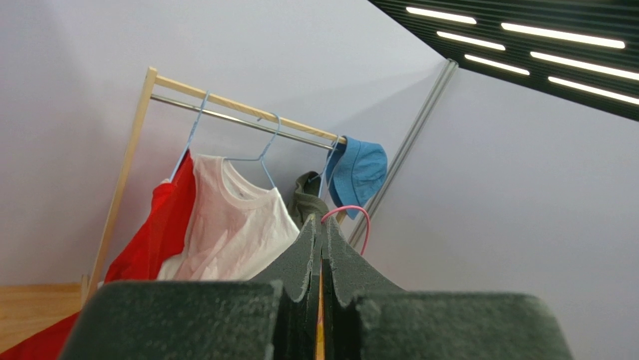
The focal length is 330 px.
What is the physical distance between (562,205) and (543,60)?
58.1cm

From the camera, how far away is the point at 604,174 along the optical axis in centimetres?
76.5

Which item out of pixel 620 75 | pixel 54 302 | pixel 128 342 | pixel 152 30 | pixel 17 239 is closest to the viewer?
pixel 128 342

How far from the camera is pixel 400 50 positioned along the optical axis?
1.009m

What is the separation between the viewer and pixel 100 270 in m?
0.680

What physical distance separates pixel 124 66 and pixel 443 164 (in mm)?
932

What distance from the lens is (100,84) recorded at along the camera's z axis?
644 millimetres

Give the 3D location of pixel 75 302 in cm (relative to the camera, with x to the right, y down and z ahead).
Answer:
(-59.3, 28.5, 76.5)

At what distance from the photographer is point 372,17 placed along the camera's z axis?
901 mm

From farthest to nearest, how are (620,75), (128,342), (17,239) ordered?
(620,75) → (17,239) → (128,342)

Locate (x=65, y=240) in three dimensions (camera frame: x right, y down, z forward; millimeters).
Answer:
(-605, 135, 751)

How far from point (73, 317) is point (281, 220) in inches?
21.11

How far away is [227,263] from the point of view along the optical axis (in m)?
0.697

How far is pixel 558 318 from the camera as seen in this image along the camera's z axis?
0.785m

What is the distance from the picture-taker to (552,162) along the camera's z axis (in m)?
0.849

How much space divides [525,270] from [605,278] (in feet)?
0.536

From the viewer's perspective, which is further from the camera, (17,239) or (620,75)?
(620,75)

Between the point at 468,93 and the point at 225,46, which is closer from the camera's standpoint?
the point at 225,46

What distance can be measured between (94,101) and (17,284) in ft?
1.558

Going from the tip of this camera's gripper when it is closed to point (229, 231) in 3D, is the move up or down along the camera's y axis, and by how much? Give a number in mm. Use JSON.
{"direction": "down", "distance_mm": 92}

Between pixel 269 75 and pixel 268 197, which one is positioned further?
pixel 269 75

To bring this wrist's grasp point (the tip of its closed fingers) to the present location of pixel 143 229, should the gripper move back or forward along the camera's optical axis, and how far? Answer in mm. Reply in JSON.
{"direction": "forward", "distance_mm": 304}

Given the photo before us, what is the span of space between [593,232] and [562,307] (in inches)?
7.71

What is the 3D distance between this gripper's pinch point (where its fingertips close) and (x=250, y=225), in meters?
0.574

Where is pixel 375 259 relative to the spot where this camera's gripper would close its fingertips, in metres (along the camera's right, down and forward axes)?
(0.195, 0.272, 1.087)

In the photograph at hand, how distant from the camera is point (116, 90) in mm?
665

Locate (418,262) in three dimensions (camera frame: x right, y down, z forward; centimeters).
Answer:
(31.9, 26.8, 109.8)
